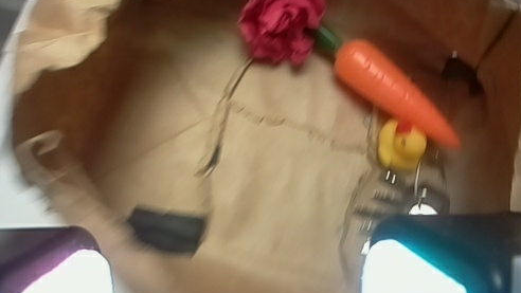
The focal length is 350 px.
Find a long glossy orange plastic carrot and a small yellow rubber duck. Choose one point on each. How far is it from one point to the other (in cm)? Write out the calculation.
Long glossy orange plastic carrot: at (362, 68), depth ≈ 22.4 cm
Small yellow rubber duck: at (402, 143), depth ≈ 22.0 cm
Difference across the image ≈ 5.4 cm
Depth difference = 22.4 - 22.0 = 0.4 cm
Distance = √(difference across the image² + depth difference²) = √(5.4² + 0.4²) = 5.4 cm
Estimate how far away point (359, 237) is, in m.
0.225
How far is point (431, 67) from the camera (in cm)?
24.6
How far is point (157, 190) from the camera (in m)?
0.232
